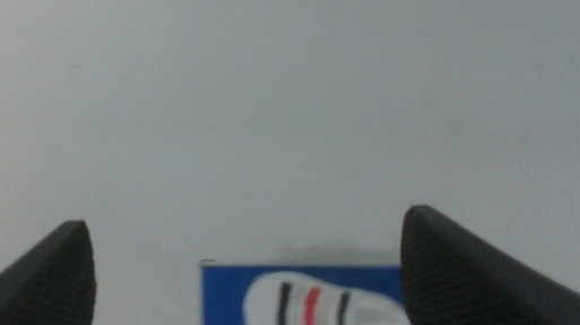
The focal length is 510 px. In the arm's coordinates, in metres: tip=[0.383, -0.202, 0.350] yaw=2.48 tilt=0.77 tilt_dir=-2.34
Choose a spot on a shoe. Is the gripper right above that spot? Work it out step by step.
Shoe: at (327, 304)
Where the gripper would land: (212, 307)
Error right in the picture: about 0.089 m
Error up in the picture: about -0.003 m
Picture right, in the arm's axes = (cos(yaw), sin(yaw)) = (cos(2.48), sin(2.48)) = (-0.789, 0.614)
Picture up, in the arm's axes = (-sin(yaw), cos(yaw)) = (-0.614, -0.789)
Move = error right * picture right + error up * picture up = 0.089 * (-0.789, 0.614) + (-0.003) * (-0.614, -0.789) = (-0.068, 0.057) m
Target = tip + move = (0.383, -0.202) + (-0.068, 0.057) = (0.315, -0.145) m
Distance to move = sqrt((-0.068)^2 + 0.057^2) = 0.089 m
Lined up (within 0.02 m)? 0.089 >= 0.02, so no
